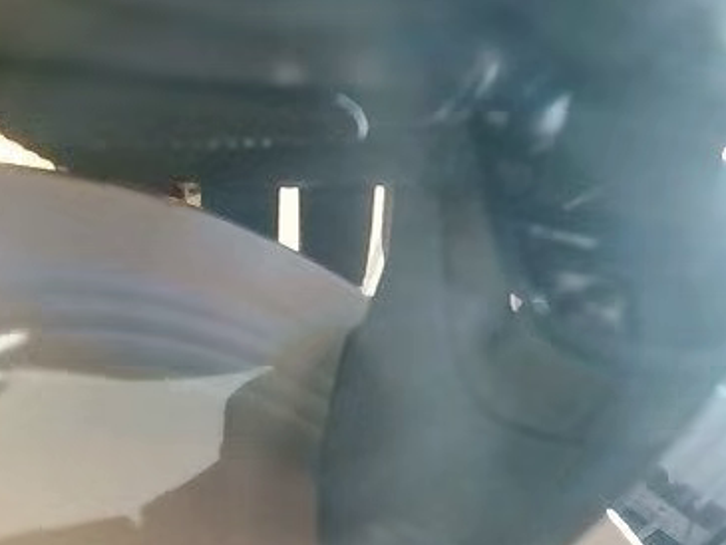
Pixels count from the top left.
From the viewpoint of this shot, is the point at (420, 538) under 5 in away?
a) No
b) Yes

b

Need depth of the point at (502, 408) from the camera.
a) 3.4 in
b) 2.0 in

b

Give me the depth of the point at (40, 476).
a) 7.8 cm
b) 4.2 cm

a

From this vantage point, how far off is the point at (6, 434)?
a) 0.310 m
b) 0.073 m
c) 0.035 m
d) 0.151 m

b

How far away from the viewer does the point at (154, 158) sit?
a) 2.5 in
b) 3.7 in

a

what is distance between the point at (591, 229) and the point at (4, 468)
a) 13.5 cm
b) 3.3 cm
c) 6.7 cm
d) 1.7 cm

c

